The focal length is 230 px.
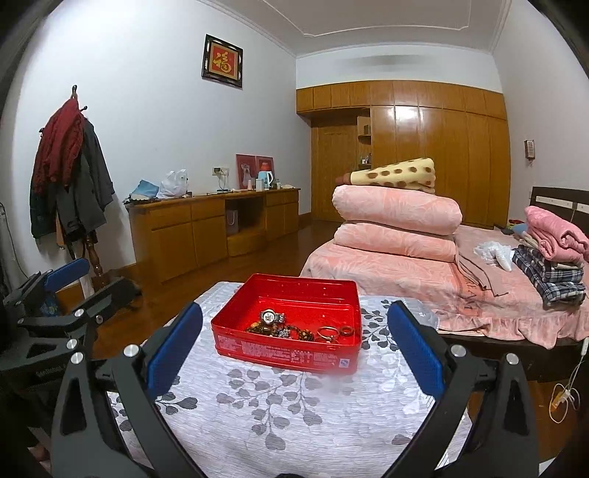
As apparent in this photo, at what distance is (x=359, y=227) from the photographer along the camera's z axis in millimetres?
1081

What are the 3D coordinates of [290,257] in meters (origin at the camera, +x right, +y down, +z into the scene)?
(-0.051, 0.161, 2.265)

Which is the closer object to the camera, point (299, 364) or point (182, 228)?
point (299, 364)

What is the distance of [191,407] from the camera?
231 mm

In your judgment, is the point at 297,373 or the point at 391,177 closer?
the point at 297,373

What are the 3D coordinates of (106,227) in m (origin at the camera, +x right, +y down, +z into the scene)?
(-1.573, -0.120, 1.397)

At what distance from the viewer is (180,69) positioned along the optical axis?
1.608 m

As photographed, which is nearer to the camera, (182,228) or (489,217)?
(182,228)

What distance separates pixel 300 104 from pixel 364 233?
3433mm

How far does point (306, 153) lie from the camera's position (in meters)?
4.047

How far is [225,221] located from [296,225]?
4.338ft

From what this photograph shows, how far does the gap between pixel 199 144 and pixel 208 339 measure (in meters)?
2.278

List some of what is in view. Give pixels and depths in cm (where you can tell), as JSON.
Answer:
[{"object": "bed", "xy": [405, 279], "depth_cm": 81.0}, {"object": "wooden dresser", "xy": [214, 228], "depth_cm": 192.0}, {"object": "red metal tin", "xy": [287, 353], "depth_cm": 32.0}, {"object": "dark bead bracelet", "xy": [295, 333]}, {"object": "coat stand", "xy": [74, 177]}, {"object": "silver wristwatch", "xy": [272, 316], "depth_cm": 44.5}]

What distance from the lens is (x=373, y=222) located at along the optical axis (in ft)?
3.467

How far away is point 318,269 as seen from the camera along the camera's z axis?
97.4 centimetres

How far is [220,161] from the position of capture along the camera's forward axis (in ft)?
7.897

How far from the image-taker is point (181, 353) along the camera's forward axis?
0.270 ft

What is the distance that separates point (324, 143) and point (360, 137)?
76.4 centimetres
